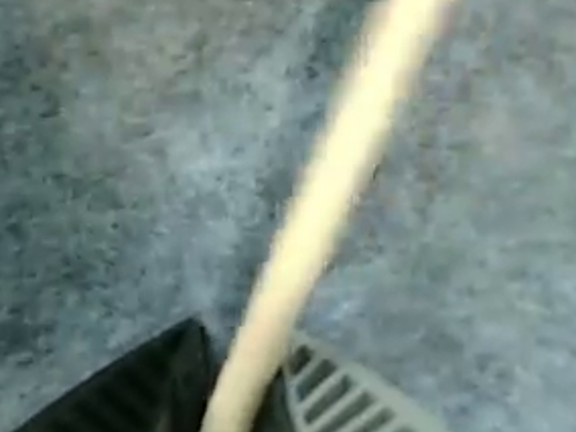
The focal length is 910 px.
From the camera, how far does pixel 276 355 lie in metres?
0.117

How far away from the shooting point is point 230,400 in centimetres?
11.9

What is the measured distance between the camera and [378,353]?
13.2 centimetres

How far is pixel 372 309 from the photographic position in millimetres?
129

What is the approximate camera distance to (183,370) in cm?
11.6

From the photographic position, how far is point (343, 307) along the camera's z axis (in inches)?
5.10

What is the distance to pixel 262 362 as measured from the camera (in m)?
0.117

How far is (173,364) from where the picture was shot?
0.380ft
